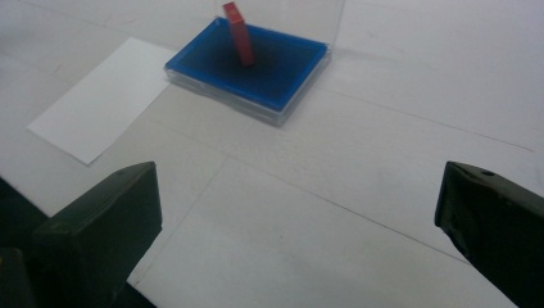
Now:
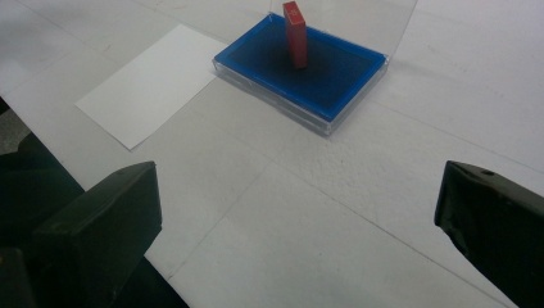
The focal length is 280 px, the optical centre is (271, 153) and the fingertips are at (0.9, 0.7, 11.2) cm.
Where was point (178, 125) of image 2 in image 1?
[135, 134]
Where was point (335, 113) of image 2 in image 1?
[284, 103]
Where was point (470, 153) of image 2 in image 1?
[411, 124]
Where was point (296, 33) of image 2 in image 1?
[238, 32]
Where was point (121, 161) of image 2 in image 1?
[79, 177]
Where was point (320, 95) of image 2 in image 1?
[269, 88]
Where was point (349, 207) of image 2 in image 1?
[305, 189]
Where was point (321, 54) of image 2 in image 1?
[267, 50]
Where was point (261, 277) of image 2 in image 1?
[226, 268]
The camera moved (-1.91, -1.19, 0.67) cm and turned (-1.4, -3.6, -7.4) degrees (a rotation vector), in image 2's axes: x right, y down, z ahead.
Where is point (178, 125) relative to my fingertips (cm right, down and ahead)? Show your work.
In image 1: (135, 134)
Lens distortion: small
Without the rotation = (135, 134) rotated by (1.4, 3.6, 7.4) degrees = (160, 112)
Shift in x = 160 - 178 = -18 px
Pixels from centre = 160 - 271 = -111 px
Depth = (focal length · move right - pixels from centre · move ahead) / shift = (280 · (-1.91) - (-111) · 0.67) / (-18) = (-534.8 - (-74.37)) / (-18) = -460.43 / (-18) = 25.6 cm
Right of the camera = (x - centre x) · depth / focal length = (178 - 271) · 25.6 / 280 = -8.5 cm
Down from the camera = (y - centre y) · depth / focal length = (125 - 153) · 25.6 / 280 = -2.6 cm
Offset = (right, down, depth) - fingertips = (-8.5, -2.6, 25.6) - (0.9, 0.7, 11.2) = (-9.4, -3.3, 14.4) cm
Between the fingers? no
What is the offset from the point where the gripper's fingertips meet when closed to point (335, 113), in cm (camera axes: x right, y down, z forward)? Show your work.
In image 1: (284, 103)
Lens distortion: small
Without the rotation = (284, 103) rotated by (1.4, 3.6, 7.4) degrees = (309, 99)
Shift in x = 309 - 335 = -26 px
Pixels from centre = 309 - 271 = 38 px
Depth = (focal length · move right - pixels from centre · move ahead) / shift = (280 · (-1.91) - 38 · 0.67) / (-26) = (-534.8 - 25.46) / (-26) = -560.26 / (-26) = 21.5 cm
Right of the camera = (x - centre x) · depth / focal length = (335 - 271) · 21.5 / 280 = 4.9 cm
Down from the camera = (y - centre y) · depth / focal length = (113 - 153) · 21.5 / 280 = -3.1 cm
Offset = (right, down, depth) - fingertips = (4.9, -3.1, 21.5) - (0.9, 0.7, 11.2) = (4.0, -3.8, 10.3) cm
Between the fingers? no
